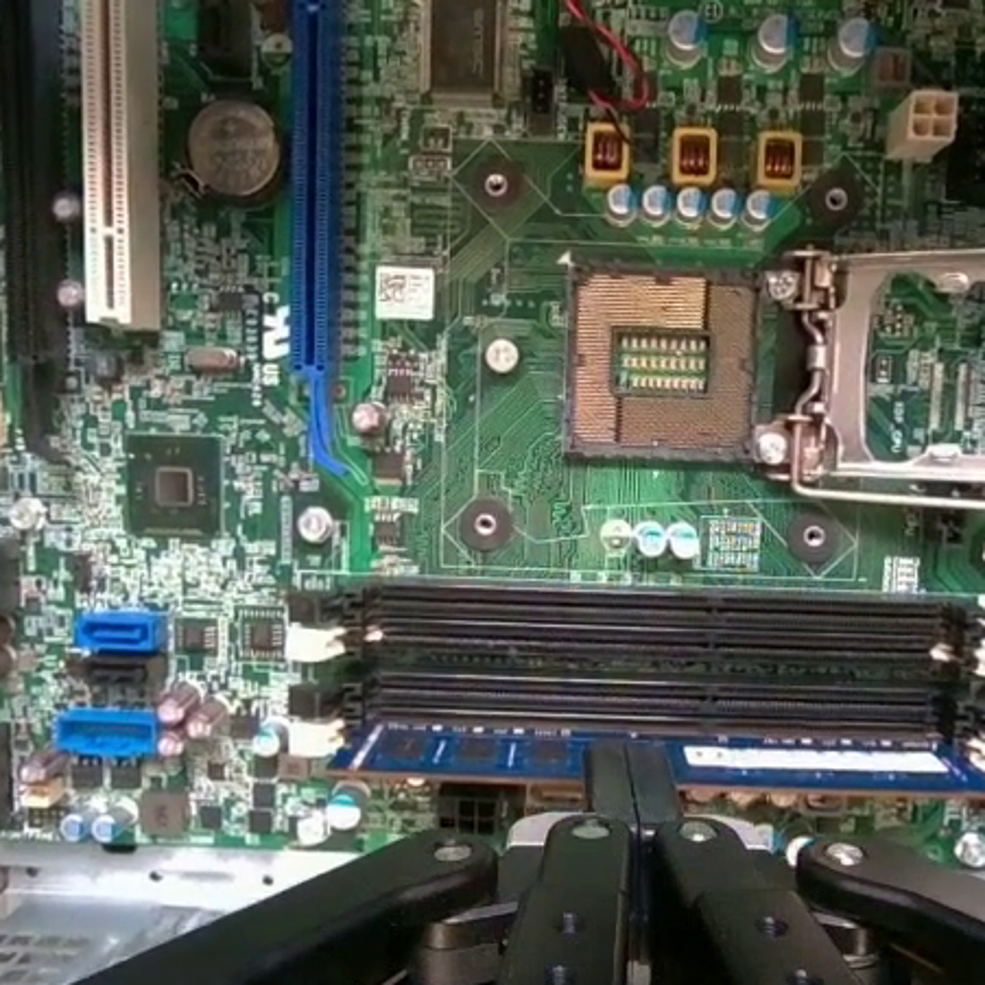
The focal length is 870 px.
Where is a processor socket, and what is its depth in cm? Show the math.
Position in the image: (660, 361)
Edge pixels: (568, 362), (754, 369)
Span in the image = √((754 - 568)² + (369 - 362)²) = 186 px
True span ≈ 4.1 cm
Depth = focal length · true span / span in the image = 870 · 4.1 / 186 = 19.2 cm
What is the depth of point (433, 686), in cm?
19.5
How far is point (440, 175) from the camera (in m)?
0.19
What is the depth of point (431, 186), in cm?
18.9
